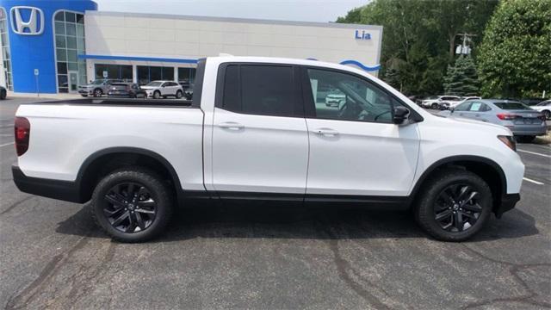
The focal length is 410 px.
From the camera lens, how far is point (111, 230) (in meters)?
4.09

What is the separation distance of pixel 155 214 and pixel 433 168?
2884mm

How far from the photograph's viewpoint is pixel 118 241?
4.13m

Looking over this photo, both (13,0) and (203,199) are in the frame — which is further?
(13,0)

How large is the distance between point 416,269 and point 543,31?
19.8 metres

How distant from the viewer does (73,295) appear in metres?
3.13

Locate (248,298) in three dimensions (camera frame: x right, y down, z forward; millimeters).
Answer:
(-213, 1123, 3180)

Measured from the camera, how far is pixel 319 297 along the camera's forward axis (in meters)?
3.22

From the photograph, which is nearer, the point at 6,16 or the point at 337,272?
the point at 337,272

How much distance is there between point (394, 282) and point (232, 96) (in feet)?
7.48

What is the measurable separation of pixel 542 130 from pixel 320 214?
40.6 ft

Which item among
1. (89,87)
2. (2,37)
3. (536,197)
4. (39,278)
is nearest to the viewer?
(39,278)

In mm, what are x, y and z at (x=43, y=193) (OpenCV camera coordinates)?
(-2308, 381, 4035)

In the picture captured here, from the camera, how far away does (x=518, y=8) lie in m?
19.1

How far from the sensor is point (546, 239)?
4.62 m

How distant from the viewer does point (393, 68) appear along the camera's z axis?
5497 cm

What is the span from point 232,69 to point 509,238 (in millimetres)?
3621

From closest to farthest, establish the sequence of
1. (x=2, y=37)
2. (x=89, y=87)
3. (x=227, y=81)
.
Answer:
(x=227, y=81), (x=89, y=87), (x=2, y=37)

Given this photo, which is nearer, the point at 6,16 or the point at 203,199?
the point at 203,199

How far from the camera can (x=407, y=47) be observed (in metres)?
61.1

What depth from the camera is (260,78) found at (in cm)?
411

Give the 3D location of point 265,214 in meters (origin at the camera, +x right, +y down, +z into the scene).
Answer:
(-0.12, 0.75, 5.09)

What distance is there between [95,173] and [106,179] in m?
0.23
